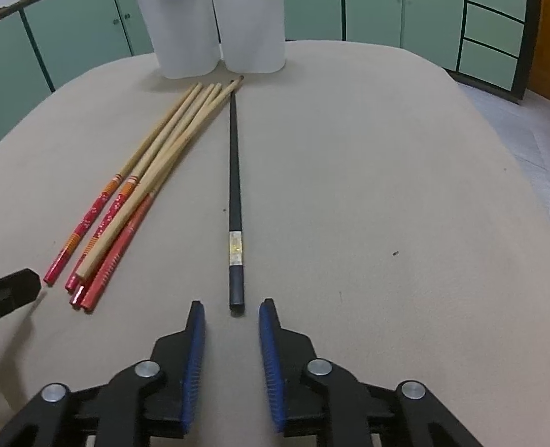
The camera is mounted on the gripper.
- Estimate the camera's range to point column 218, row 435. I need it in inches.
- About 3.6 inches.
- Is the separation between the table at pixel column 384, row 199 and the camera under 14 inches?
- Yes.
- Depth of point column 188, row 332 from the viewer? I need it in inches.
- It's 3.8 inches away.
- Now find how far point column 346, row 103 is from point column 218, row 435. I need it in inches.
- ~9.7 inches
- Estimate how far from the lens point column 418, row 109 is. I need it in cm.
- Point column 418, row 109 sits about 23.9 centimetres away.
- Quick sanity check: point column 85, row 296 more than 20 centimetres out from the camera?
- No.
